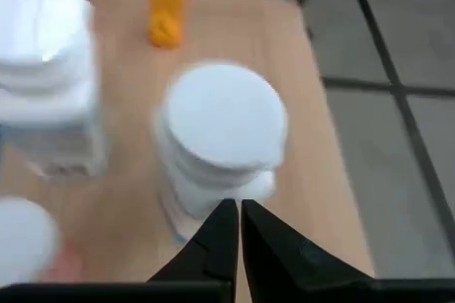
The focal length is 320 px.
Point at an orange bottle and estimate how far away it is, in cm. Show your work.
Position in the image: (167, 2)
Endpoints: (149, 16), (182, 17)
Apparent span = √((182 - 149)² + (17 - 16)²) = 33 px
Actual span ≈ 2.0 cm
Depth = focal length · actual span / apparent span = 320 · 2.0 / 33 = 19.4 cm
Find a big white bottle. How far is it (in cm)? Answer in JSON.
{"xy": [17, 26], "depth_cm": 9.8}
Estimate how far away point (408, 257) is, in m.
1.25
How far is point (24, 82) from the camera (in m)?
0.10
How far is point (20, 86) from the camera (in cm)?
10.3
